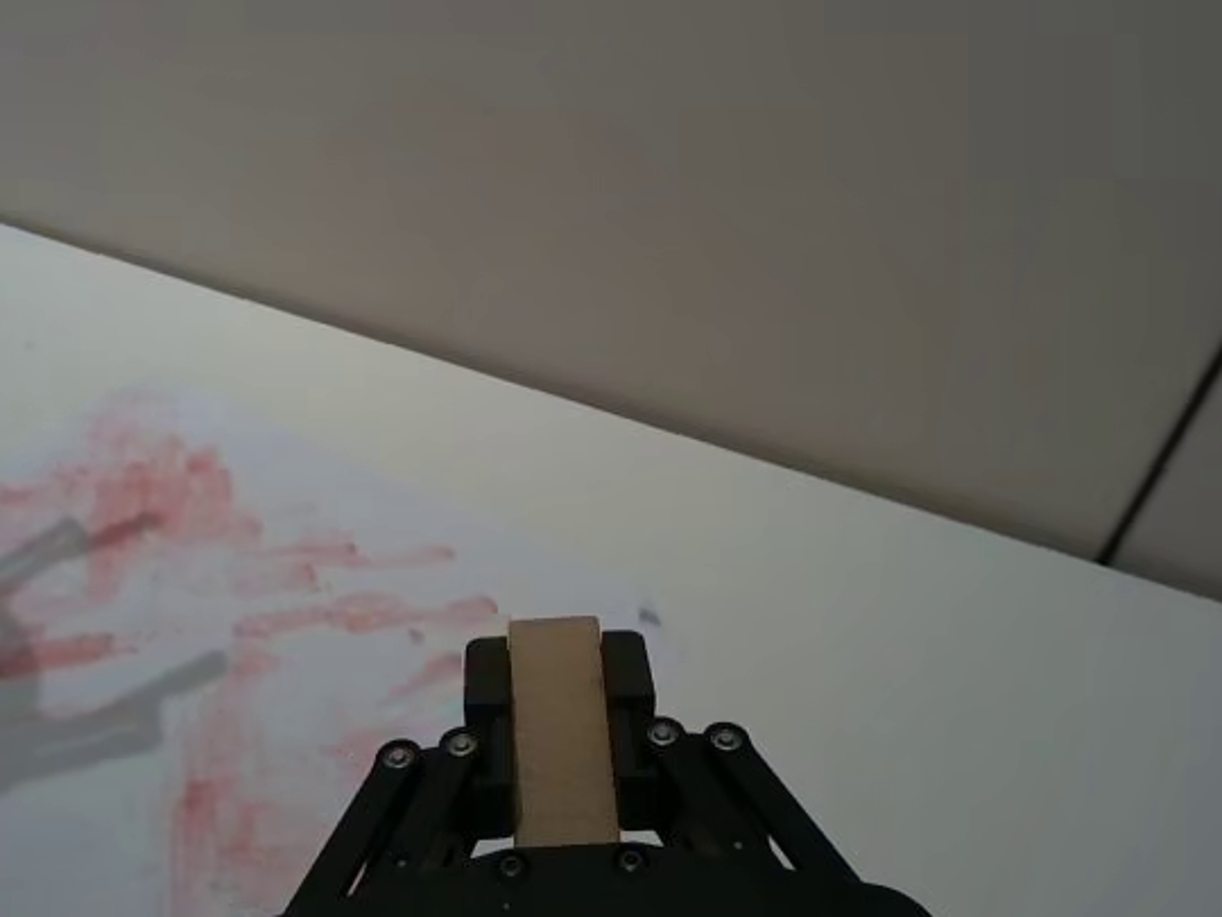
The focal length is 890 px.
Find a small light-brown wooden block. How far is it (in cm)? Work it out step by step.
Position in the image: (555, 732)
Opposite edges: (514, 733), (607, 729)
Size in pixels = sqrt((607 - 514)^2 + (733 - 729)^2) = 93 px
True size ≈ 1.6 cm
Distance = focal length * true size / size in pixels = 890 * 1.6 / 93 = 15.3 cm
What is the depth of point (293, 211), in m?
0.456
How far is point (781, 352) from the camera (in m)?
0.381
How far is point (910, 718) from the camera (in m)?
0.302
